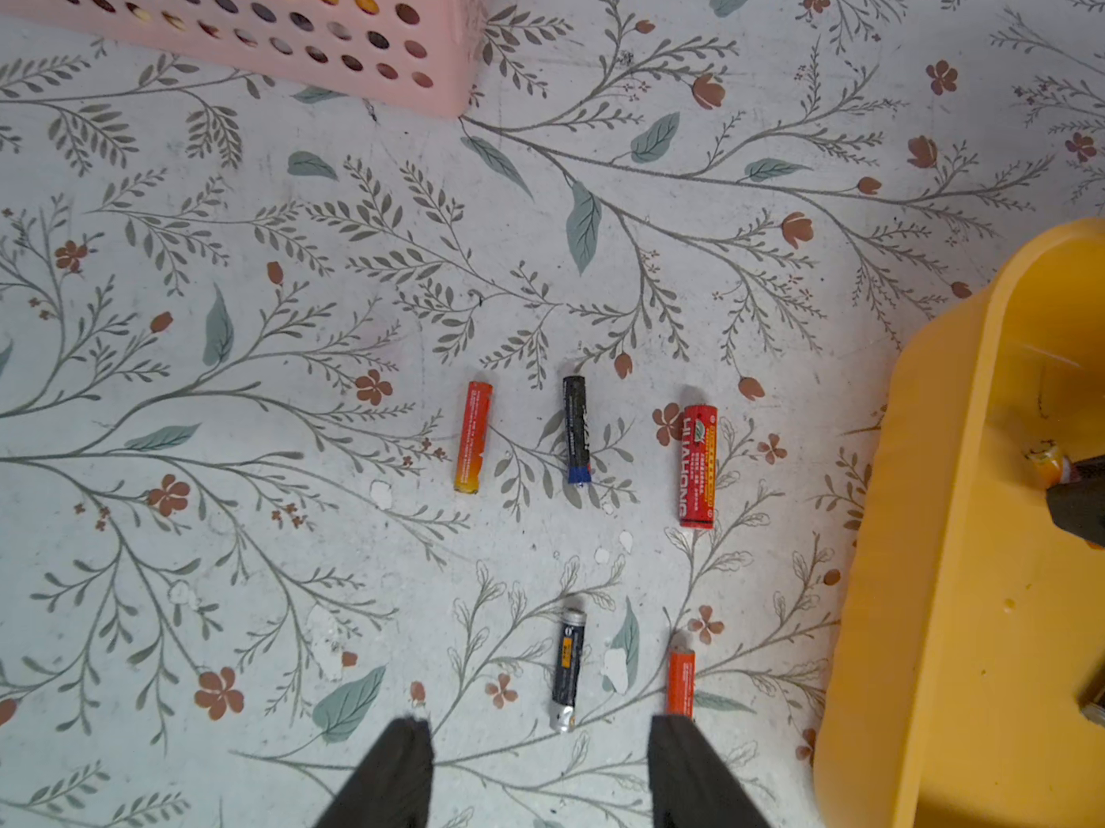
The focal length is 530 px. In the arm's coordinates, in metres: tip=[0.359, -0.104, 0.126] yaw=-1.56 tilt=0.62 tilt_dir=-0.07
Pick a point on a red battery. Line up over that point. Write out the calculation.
Red battery: at (698, 446)
Going straight down, the gripper lands at: (537, 623)
Gap right in the image ≈ 0.066 m
Gap up in the image ≈ 0.067 m
Image right, in the arm's axes = (cos(yaw), sin(yaw)) = (cos(-1.56), sin(-1.56)) = (0.011, -1.000)
Image up, in the arm's axes = (-sin(yaw), cos(yaw)) = (1.000, 0.011)
Move = gap right × image right + gap up × image up = 0.066 × (0.011, -1.000) + 0.067 × (1.000, 0.011) = (0.068, -0.065) m
Goal = tip + move = (0.359, -0.104) + (0.068, -0.065) = (0.427, -0.169) m
Distance to move = √(0.068² + (-0.065)²) = 0.094 m
Lined up already (within 0.02 m)? 0.094 ≥ 0.02, so no
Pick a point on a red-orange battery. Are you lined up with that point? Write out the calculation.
Red-orange battery: at (476, 410)
Going straight down, the gripper lands at: (537, 623)
Gap right in the image ≈ -0.025 m
Gap up in the image ≈ 0.080 m
Image right, in the arm's axes = (cos(yaw), sin(yaw)) = (cos(-1.56), sin(-1.56)) = (0.011, -1.000)
Image up, in the arm's axes = (-sin(yaw), cos(yaw)) = (1.000, 0.011)
Move = gap right × image right + gap up × image up = -0.025 × (0.011, -1.000) + 0.080 × (1.000, 0.011) = (0.080, 0.026) m
Goal = tip + move = (0.359, -0.104) + (0.080, 0.026) = (0.439, -0.078) m
Distance to move = √(0.080² + 0.026²) = 0.084 m
Lined up (within 0.02 m)? 0.084 ≥ 0.02, so no
